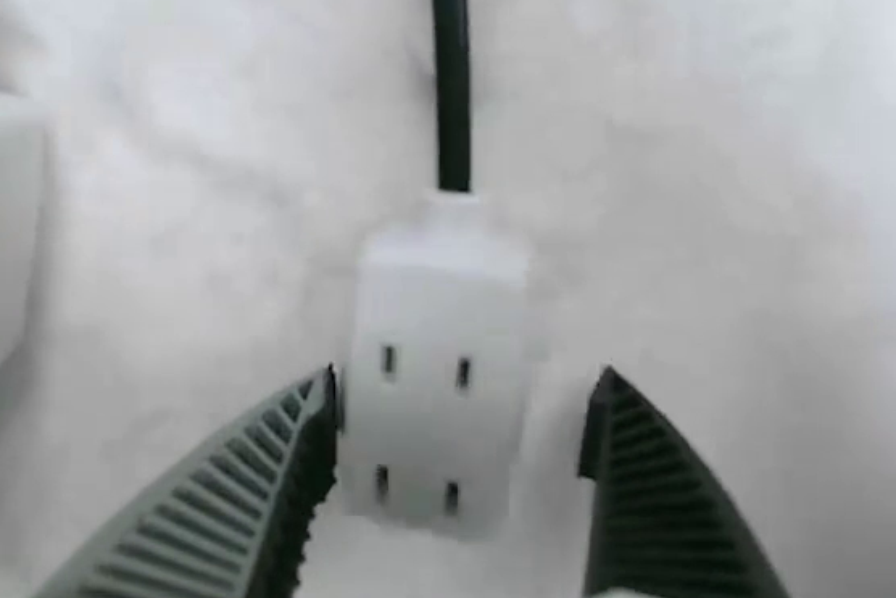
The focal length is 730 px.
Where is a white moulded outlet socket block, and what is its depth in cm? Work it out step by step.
Location: (435, 371)
Endpoints: (414, 525), (464, 195)
Size in the image = sqrt((464 - 414)^2 + (525 - 195)^2) = 334 px
Actual size ≈ 5.4 cm
Depth = focal length * actual size / size in the image = 730 * 5.4 / 334 = 11.8 cm
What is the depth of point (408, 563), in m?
0.153
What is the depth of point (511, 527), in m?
0.148
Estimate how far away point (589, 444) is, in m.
0.118
